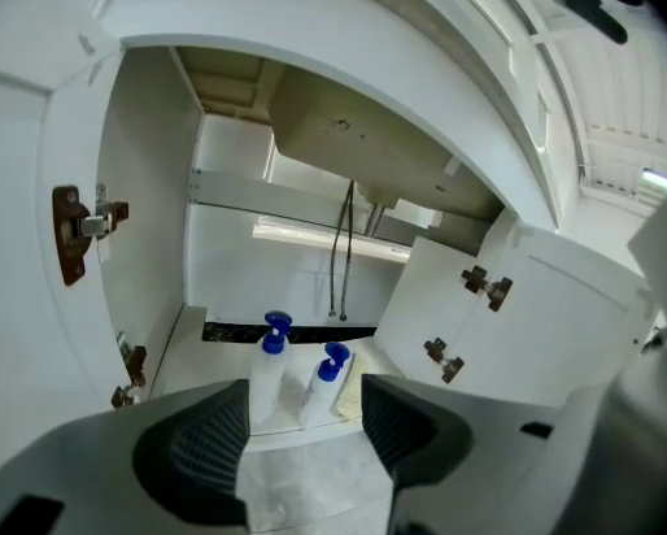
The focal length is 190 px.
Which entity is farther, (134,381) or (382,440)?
(134,381)

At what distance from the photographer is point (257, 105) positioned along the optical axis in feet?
1.110

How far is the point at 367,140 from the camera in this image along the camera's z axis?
227mm

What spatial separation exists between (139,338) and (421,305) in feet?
1.857

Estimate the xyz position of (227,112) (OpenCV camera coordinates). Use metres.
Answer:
(-0.238, -0.378, 0.363)

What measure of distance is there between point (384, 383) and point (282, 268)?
0.571m

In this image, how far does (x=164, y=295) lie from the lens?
29.7 centimetres

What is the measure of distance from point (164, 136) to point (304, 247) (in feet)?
1.551

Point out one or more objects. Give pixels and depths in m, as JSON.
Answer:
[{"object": "bottles", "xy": [269, 368], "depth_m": 0.228}]

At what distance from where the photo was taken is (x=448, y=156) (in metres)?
0.227

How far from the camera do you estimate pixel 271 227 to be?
0.566 m

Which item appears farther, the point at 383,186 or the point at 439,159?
the point at 383,186

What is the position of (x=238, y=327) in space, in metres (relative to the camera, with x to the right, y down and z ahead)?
(-0.336, 0.214, 0.623)

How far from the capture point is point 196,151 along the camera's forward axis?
361mm

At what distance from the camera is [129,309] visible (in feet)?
0.518

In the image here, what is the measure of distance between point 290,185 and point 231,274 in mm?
330

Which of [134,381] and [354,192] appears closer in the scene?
[134,381]

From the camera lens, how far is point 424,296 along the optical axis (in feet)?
1.529
